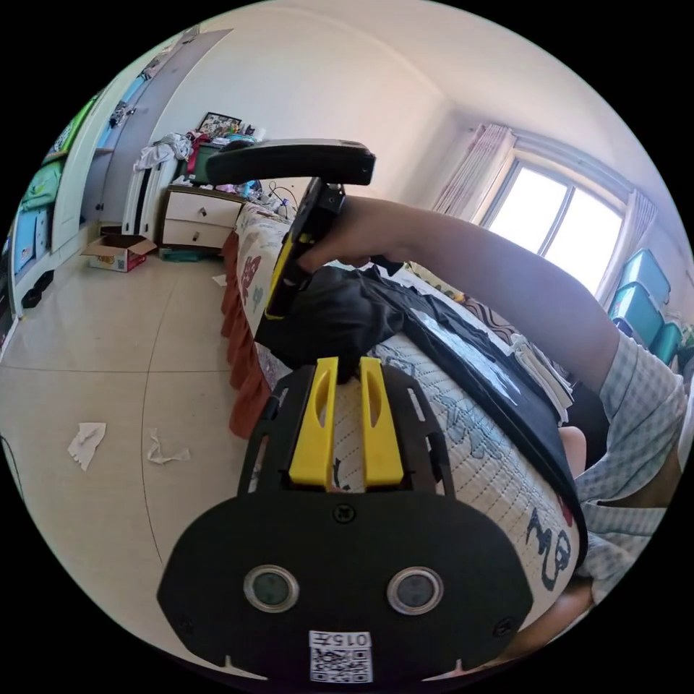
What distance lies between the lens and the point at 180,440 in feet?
1.280

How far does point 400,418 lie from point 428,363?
19.6cm

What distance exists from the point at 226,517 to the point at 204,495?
0.511 meters

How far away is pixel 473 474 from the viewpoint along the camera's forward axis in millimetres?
142

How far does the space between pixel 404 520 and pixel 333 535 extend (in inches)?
0.76

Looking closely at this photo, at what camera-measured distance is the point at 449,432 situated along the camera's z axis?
17.2cm

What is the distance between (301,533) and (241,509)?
1.9 centimetres

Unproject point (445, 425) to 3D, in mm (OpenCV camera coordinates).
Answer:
(93, 70, 178)

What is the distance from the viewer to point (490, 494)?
128 millimetres

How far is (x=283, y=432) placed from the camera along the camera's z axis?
7.3 centimetres

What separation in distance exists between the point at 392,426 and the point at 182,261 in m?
1.582

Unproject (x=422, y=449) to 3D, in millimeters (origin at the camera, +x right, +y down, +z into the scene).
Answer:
(27, 35, 67)

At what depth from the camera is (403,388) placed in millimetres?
94

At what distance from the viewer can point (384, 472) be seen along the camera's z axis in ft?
0.200

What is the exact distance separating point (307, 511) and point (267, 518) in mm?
12

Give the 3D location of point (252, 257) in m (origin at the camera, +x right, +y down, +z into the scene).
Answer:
(-0.274, -0.268, 0.492)

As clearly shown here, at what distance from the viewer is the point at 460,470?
0.475 feet

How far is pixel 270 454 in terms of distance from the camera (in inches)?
2.56
